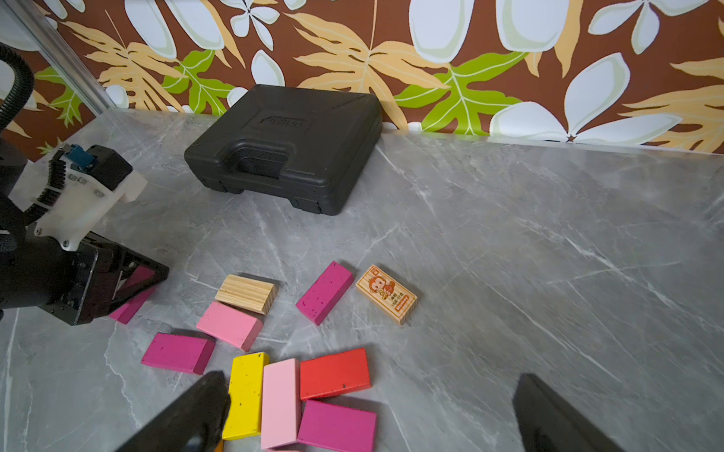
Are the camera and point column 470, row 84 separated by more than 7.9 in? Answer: Yes.
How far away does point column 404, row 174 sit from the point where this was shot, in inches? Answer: It's roughly 16.3 in from the lens.
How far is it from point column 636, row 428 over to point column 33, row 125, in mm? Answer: Around 1027 mm, point to point.
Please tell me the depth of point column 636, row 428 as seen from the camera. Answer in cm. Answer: 21.6 cm or so.
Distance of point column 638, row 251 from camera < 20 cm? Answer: No.
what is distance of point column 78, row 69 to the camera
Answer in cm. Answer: Point column 78, row 69 sits about 64.8 cm away.
